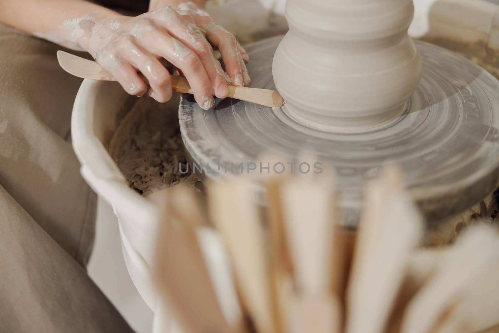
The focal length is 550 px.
The wooden modeling tool at column 177, row 80 length? (Unit: millimetres) Roughly is fine.
About 195 mm
